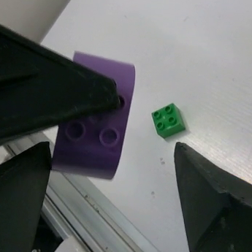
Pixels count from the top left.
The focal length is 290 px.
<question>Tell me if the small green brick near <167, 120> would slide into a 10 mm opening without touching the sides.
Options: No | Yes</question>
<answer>No</answer>
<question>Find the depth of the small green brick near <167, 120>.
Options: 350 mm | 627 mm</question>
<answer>350 mm</answer>
